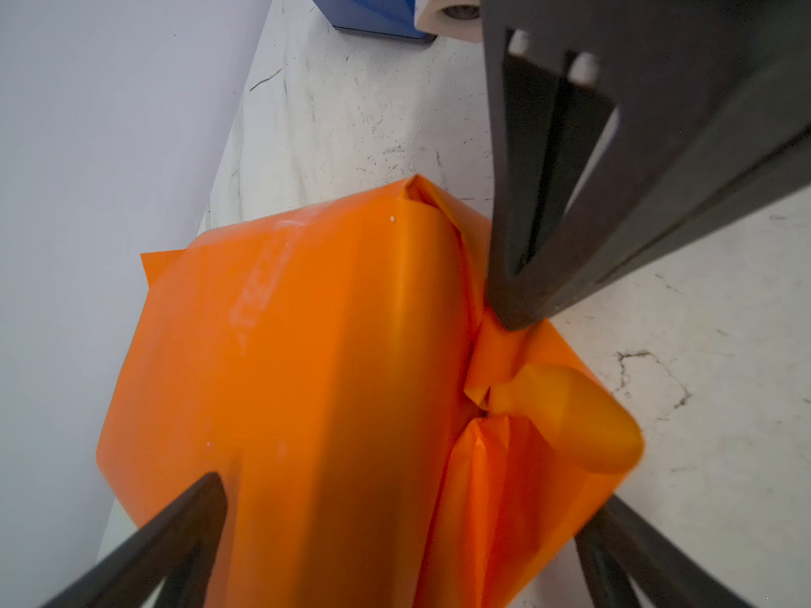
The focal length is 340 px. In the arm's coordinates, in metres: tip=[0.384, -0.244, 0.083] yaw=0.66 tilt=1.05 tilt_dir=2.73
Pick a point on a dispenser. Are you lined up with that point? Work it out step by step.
Dispenser: at (374, 21)
Where the gripper would land, going straight down: (397, 498)
Error right in the picture ≈ -0.050 m
Error up in the picture ≈ 0.299 m
Picture right, in the arm's axes = (cos(yaw), sin(yaw)) = (cos(0.66), sin(0.66)) = (0.790, 0.613)
Picture up, in the arm's axes = (-sin(yaw), cos(yaw)) = (-0.613, 0.790)
Move = error right × picture right + error up × picture up = -0.050 × (0.790, 0.613) + 0.299 × (-0.613, 0.790) = (-0.223, 0.206) m
New position = tip + move = (0.384, -0.244) + (-0.223, 0.206) = (0.161, -0.038) m
Distance to move = √((-0.223)² + 0.206²) = 0.304 m
Lined up (within 0.02 m)? 0.304 ≥ 0.02, so no
